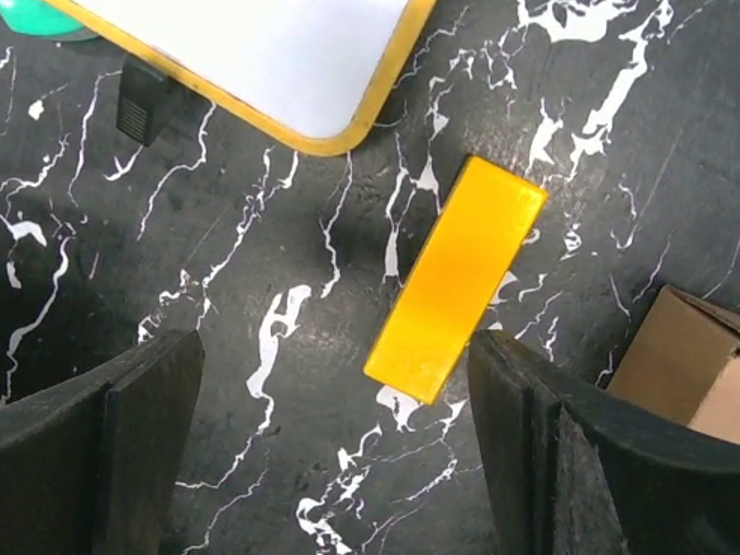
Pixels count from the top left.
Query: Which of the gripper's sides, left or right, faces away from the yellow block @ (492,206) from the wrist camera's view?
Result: left
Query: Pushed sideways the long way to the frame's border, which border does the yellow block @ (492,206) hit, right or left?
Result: left
